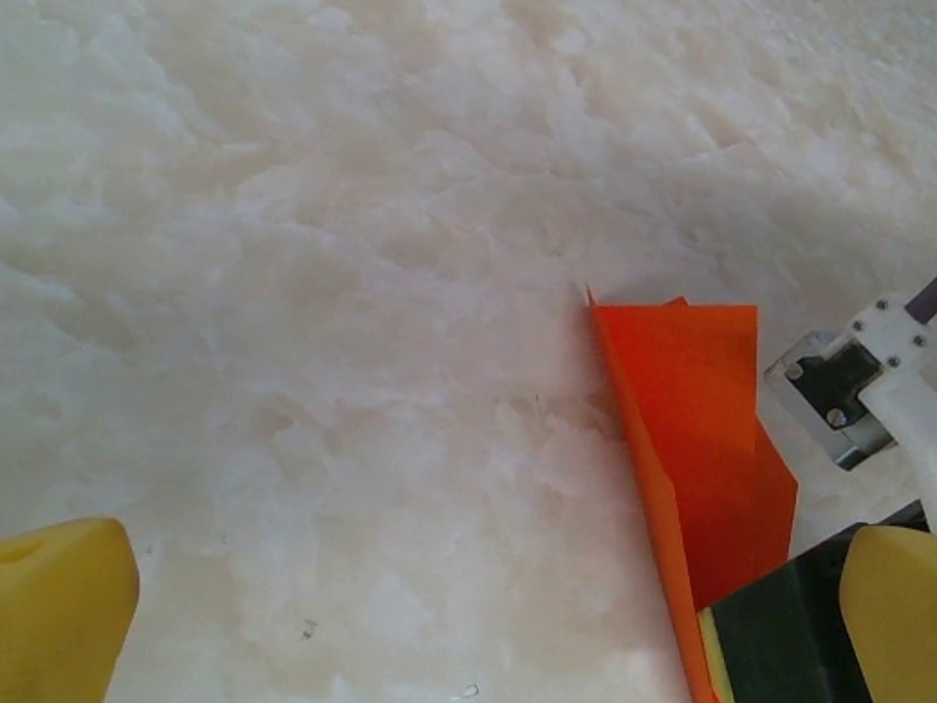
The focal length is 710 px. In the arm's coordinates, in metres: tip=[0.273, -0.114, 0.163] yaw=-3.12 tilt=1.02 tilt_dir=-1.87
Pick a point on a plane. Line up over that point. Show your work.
Plane: pixel (694, 421)
Spot straight below the gripper: (263, 622)
Gap right in the image ≈ 0.162 m
Gap up in the image ≈ 0.081 m
Image right, in the arm's axes = (cos(yaw), sin(yaw)) = (cos(-3.12), sin(-3.12)) = (-1.000, -0.022)
Image up, in the arm's axes = (-sin(yaw), cos(yaw)) = (0.022, -1.000)
Move = gap right × image right + gap up × image up = 0.162 × (-1.000, -0.022) + 0.081 × (0.022, -1.000) = (-0.160, -0.085) m
Target = tip + move = (0.273, -0.114) + (-0.160, -0.085) = (0.113, -0.199) m
Distance to move = √((-0.160)² + (-0.085)²) = 0.181 m
Lined up before moving (within 0.02 m)? 0.181 ≥ 0.02, so no
